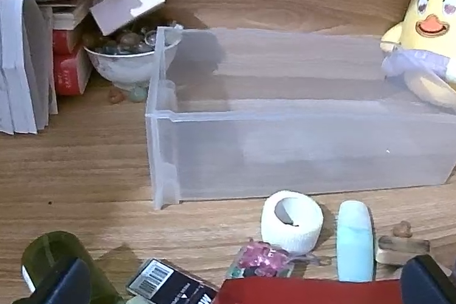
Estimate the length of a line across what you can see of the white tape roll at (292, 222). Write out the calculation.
True span ≈ 3.9 cm
Edges: (262, 212), (320, 232)
Span in the image = sqrt((320 - 262)^2 + (232 - 212)^2) = 61 px
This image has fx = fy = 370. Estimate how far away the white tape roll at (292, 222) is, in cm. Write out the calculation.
Depth = focal length * true span / span in the image = 370 * 3.9 / 61 = 23.7 cm
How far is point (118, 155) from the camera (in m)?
0.30
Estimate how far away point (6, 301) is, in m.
0.18
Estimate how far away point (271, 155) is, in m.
0.25
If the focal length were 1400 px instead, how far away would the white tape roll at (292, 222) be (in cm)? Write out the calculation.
Depth = focal length * true span / span in the image = 1400 * 3.9 / 61 = 89.5 cm
